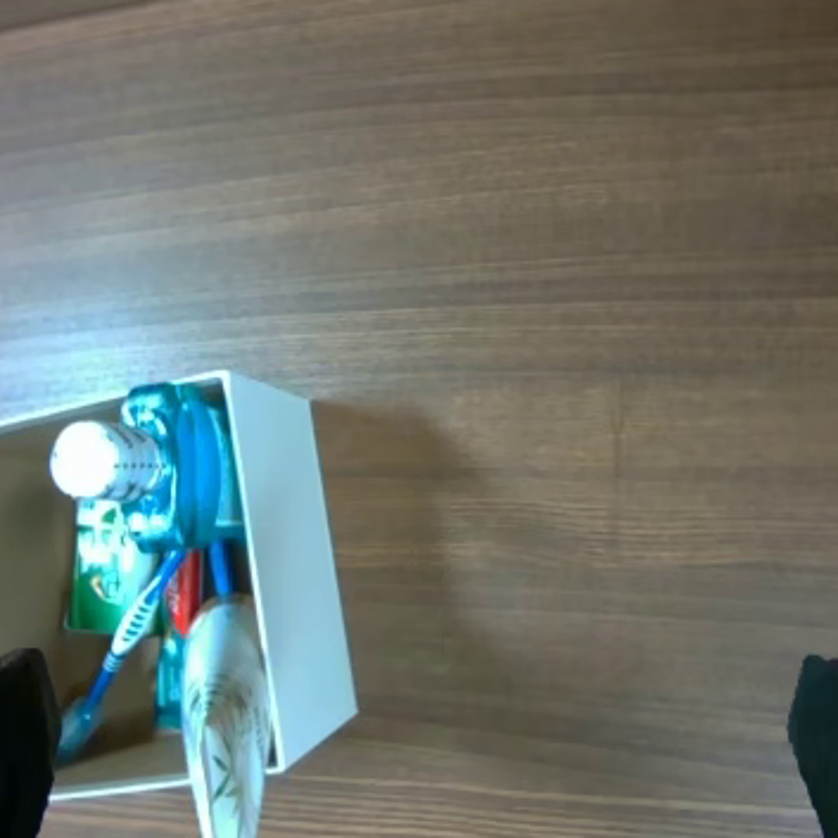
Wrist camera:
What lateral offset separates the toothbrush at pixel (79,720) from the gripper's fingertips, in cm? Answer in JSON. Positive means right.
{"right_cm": -21.9}
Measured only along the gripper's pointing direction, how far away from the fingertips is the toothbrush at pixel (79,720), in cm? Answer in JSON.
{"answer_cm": 26.4}
